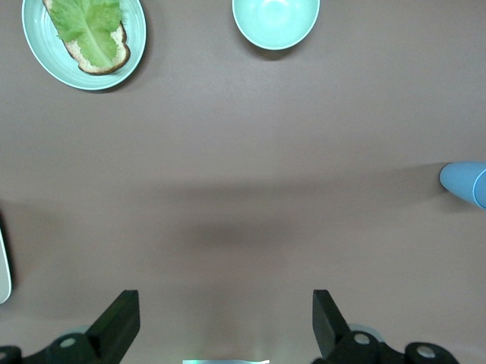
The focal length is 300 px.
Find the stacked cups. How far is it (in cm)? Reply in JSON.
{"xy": [465, 183], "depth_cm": 49.3}
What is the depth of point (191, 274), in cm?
60.6
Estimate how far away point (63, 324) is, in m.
0.630
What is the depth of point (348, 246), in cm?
59.6
